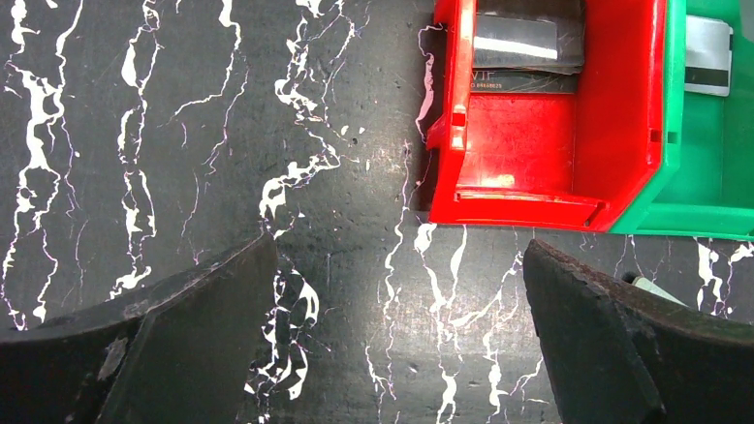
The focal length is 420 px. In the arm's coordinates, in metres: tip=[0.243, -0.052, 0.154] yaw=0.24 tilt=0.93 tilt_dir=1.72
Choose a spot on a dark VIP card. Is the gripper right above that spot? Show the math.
Dark VIP card: pixel (497, 80)
Going straight down, the gripper lands at: (374, 231)
Error right in the picture ~ 0.085 m
Error up in the picture ~ 0.105 m
Picture right, in the arm's axes = (cos(yaw), sin(yaw)) = (cos(0.24), sin(0.24)) = (0.971, 0.238)
Picture up, in the arm's axes = (-sin(yaw), cos(yaw)) = (-0.238, 0.971)
Move = error right * picture right + error up * picture up = 0.085 * (0.971, 0.238) + 0.105 * (-0.238, 0.971) = (0.058, 0.122) m
Target = tip + move = (0.243, -0.052) + (0.058, 0.122) = (0.301, 0.070) m
Distance to move = sqrt(0.058**2 + 0.122**2) = 0.135 m
Lined up (within 0.02 m)? 0.135 >= 0.02, so no
